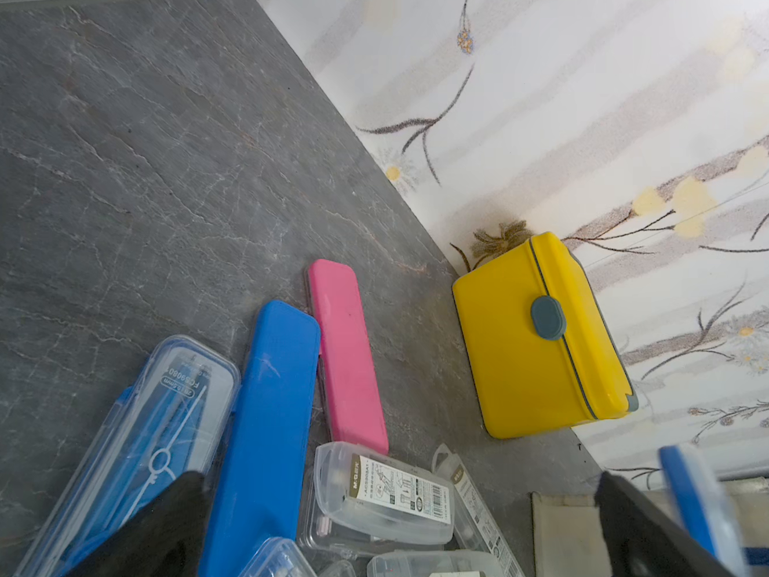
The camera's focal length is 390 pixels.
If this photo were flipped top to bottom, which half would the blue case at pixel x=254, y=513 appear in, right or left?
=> left
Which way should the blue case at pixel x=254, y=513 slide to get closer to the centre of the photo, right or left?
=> right
